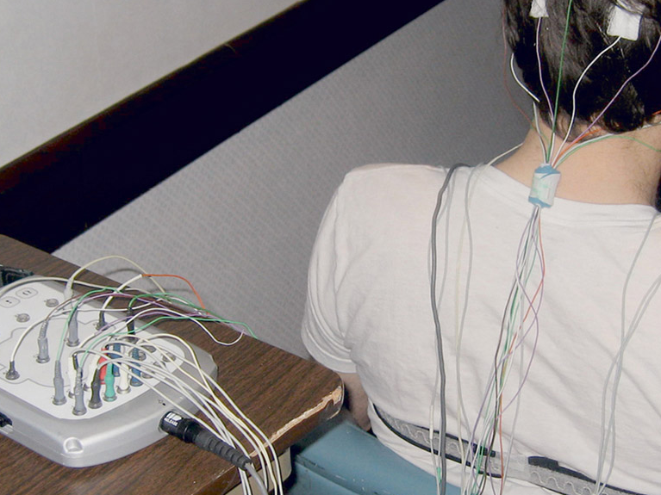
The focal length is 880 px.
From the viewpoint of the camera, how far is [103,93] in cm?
122

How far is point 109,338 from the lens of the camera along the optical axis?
76 cm

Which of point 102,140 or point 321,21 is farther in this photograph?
point 321,21

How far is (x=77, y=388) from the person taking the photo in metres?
0.71

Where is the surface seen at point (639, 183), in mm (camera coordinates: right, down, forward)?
(316, -65, 876)

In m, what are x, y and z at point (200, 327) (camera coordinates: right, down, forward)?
(-0.13, 0.08, 0.88)

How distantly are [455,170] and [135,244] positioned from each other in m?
0.60

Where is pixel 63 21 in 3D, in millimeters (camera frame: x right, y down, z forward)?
(-333, -285, 1125)

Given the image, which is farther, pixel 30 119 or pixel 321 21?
pixel 321 21

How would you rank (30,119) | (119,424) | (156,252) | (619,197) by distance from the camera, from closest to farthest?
(119,424), (619,197), (30,119), (156,252)

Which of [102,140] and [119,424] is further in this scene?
[102,140]

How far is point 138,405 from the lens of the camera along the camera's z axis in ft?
2.36

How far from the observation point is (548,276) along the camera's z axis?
31.3 inches

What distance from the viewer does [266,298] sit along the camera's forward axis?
1633 millimetres

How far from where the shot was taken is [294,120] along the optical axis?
1.56 m

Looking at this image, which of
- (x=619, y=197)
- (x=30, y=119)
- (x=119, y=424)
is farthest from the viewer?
(x=30, y=119)

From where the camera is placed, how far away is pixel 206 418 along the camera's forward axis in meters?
0.75

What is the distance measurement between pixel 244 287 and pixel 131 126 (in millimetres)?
429

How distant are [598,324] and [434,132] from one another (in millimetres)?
1312

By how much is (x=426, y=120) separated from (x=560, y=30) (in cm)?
112

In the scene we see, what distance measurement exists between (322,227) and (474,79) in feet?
4.27

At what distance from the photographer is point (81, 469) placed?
2.32ft

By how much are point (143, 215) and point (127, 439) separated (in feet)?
2.11
